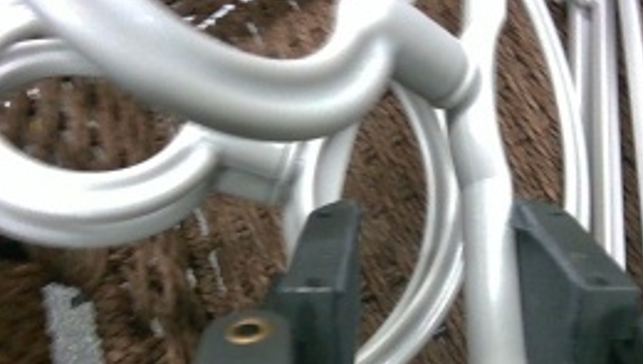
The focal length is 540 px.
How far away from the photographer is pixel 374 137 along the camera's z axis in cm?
22.6

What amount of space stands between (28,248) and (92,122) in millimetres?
73

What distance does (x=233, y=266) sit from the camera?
8.60 inches

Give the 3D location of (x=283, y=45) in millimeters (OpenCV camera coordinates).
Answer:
(-17, -63, 256)

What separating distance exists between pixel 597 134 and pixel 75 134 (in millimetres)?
188

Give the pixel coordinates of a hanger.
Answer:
(488, 318)

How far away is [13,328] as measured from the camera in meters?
0.126

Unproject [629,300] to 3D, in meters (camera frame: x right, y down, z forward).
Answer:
(0.042, 0.016, 0.068)

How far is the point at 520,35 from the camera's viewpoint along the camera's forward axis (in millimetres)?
224

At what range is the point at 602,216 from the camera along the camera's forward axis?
18.2 cm

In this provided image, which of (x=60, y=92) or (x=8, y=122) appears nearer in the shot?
(x=8, y=122)

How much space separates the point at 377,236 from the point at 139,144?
10.4 cm

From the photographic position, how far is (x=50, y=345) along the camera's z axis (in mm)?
134

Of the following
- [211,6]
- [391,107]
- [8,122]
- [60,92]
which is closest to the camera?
[8,122]

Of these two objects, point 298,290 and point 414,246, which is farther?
point 414,246

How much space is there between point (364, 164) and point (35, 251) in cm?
12.2

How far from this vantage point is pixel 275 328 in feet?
0.230

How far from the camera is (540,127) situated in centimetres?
20.4
